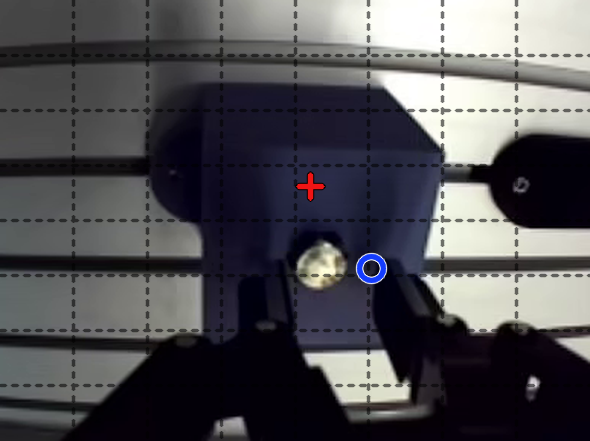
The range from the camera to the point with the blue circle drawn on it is 19.1 cm.
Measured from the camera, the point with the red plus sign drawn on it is 17.4 cm away.
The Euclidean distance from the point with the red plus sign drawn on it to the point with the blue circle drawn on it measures 3.7 cm.
